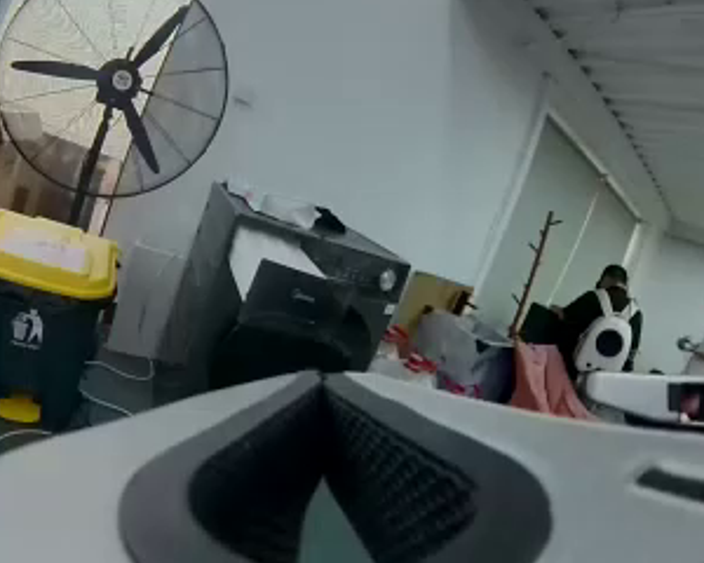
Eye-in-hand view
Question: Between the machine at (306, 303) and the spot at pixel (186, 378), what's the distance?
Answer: ~0.49m.

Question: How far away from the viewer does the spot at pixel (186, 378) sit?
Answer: ~0.91m.

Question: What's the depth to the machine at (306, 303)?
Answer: ~0.68m.

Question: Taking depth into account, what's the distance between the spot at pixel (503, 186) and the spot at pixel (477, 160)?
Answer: ~0.36m.

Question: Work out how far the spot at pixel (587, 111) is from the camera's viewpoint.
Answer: ~2.60m.

